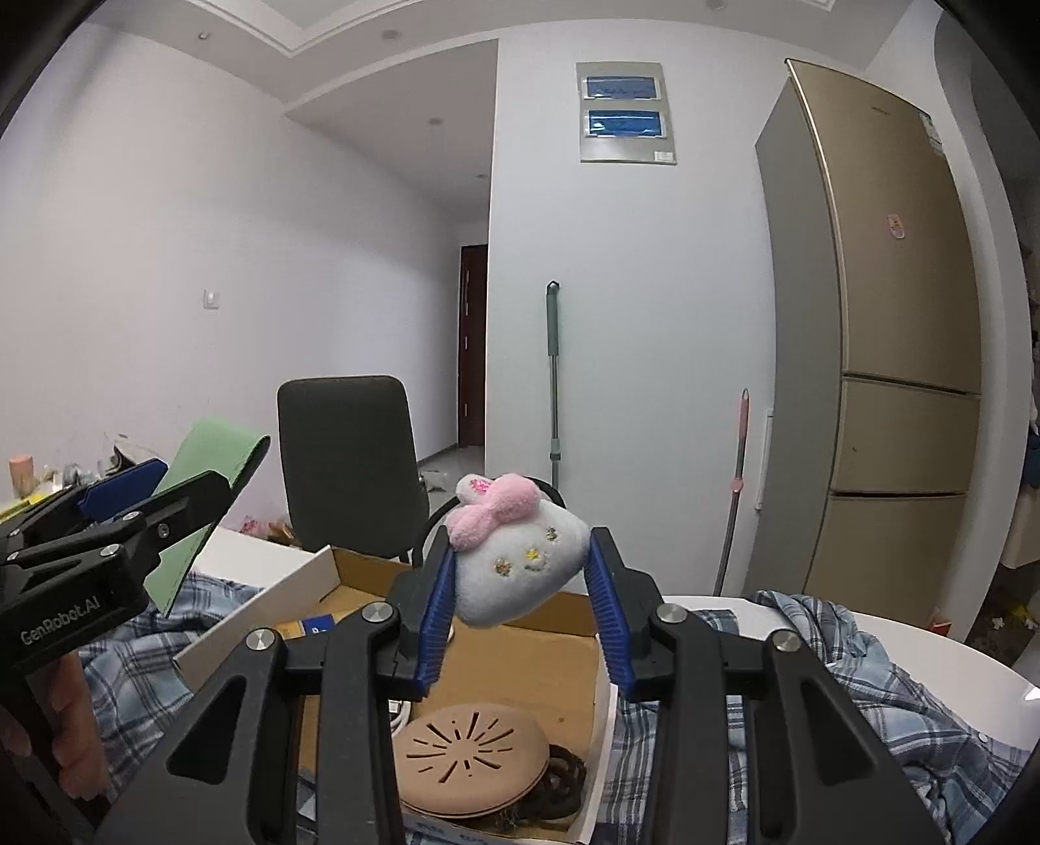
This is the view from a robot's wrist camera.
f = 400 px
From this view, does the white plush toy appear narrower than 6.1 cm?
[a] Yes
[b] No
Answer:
[a]
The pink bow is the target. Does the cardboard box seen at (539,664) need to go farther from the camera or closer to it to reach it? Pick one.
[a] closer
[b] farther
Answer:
[a]
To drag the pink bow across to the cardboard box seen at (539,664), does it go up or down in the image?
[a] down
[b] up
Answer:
[a]
